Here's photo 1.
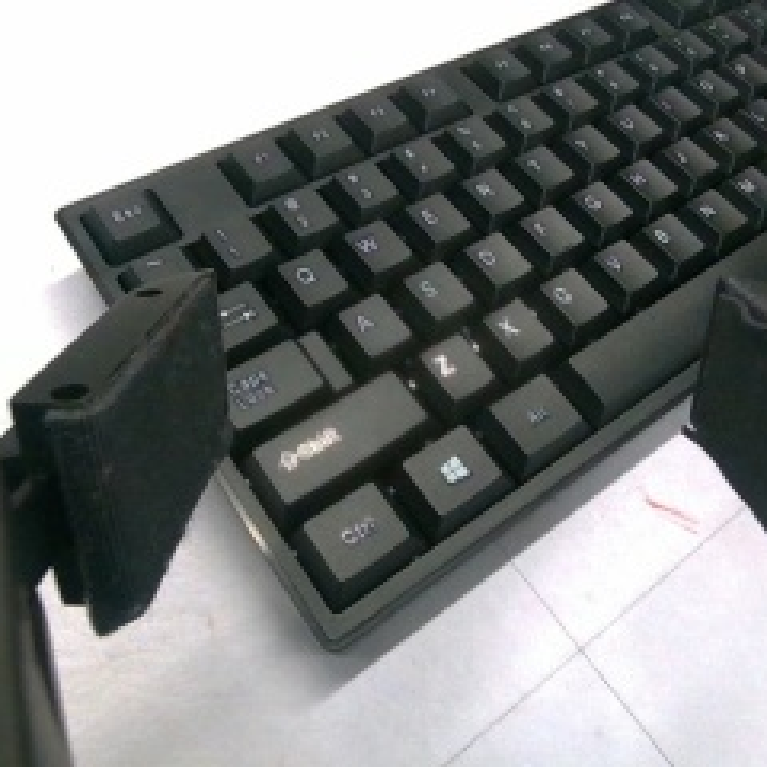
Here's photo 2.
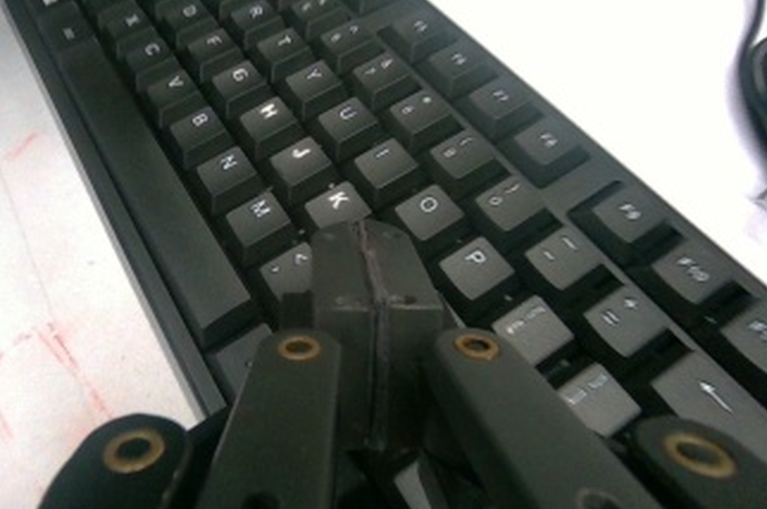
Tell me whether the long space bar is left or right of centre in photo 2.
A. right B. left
B
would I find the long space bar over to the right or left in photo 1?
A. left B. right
B
